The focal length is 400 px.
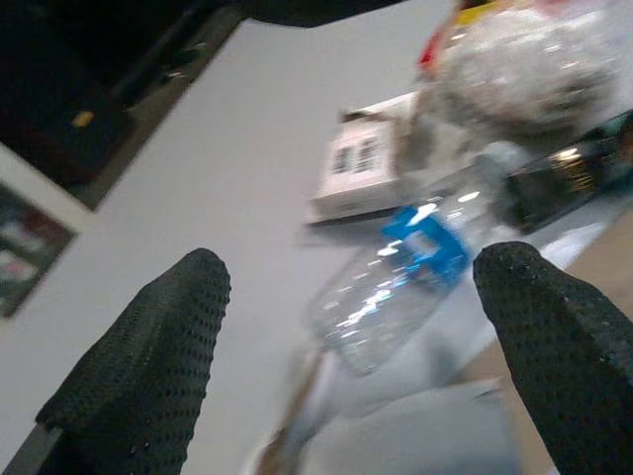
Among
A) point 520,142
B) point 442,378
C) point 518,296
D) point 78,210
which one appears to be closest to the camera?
point 518,296

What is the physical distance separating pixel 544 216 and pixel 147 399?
0.697ft

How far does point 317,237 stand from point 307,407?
0.13 meters

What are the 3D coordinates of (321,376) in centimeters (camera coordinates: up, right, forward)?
(-8.4, 0.2, 23.9)

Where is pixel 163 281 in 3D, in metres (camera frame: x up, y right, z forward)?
(-0.009, -0.030, 0.079)

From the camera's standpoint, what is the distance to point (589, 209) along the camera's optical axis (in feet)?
0.71

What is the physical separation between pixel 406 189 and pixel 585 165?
0.387 ft

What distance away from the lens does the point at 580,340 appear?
0.208ft

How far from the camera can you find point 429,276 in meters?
0.20

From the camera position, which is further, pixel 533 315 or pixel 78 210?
pixel 78 210

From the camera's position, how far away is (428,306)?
222mm

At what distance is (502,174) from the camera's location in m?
0.23

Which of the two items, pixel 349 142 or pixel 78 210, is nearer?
pixel 349 142

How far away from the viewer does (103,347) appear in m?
0.06

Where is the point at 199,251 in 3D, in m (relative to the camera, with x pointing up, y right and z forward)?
(-0.004, -0.028, 0.093)

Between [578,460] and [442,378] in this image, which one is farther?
[442,378]

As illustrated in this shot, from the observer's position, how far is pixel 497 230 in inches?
8.80

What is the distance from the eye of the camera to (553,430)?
7.0 centimetres

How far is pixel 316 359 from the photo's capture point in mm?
247

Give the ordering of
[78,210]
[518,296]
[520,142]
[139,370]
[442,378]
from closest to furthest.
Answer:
[139,370] → [518,296] → [442,378] → [520,142] → [78,210]

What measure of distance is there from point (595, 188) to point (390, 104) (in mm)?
183

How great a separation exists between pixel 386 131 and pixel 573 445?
10.16 inches

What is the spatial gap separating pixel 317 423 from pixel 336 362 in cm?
3.5
